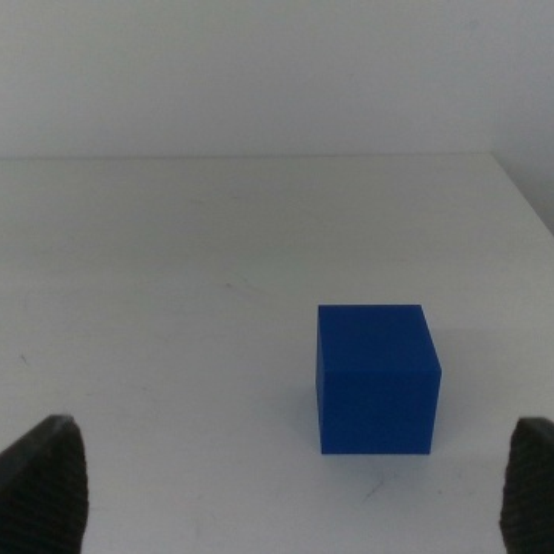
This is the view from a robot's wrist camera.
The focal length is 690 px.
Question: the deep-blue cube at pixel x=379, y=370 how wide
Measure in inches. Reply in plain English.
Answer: 2.0 inches

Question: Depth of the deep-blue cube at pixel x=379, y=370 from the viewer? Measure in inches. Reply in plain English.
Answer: 11.6 inches from the camera.

